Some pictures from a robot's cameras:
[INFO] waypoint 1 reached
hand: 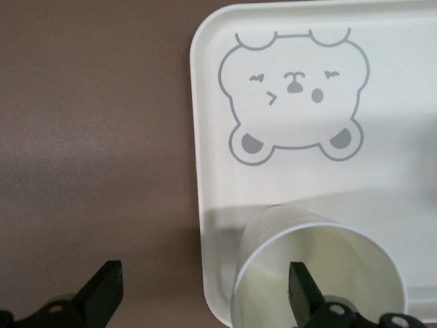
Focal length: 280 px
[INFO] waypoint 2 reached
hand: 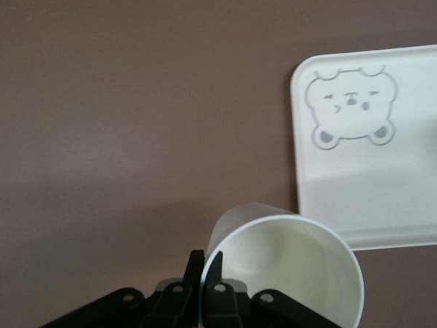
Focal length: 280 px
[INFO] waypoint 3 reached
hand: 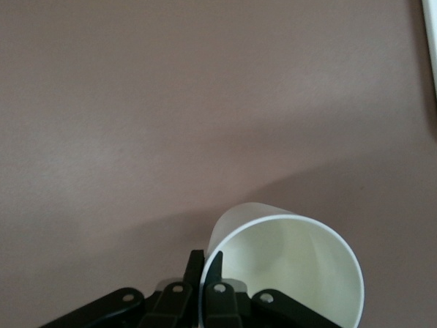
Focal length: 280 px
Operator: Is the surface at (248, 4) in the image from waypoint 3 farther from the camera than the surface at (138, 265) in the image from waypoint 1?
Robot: yes
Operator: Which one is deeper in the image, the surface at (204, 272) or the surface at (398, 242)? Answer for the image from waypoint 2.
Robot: the surface at (398, 242)
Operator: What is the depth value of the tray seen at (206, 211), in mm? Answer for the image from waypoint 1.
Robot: ~201 millimeters
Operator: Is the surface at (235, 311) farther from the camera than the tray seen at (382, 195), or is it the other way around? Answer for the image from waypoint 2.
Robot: the tray seen at (382, 195)
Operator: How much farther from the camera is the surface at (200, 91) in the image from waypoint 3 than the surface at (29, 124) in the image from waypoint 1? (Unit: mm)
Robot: 70 millimeters
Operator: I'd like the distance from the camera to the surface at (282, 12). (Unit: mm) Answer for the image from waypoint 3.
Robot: ~275 millimeters
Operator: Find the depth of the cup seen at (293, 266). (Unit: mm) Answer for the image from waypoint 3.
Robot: ~191 millimeters
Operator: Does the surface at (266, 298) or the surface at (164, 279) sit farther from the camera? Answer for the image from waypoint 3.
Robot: the surface at (164, 279)
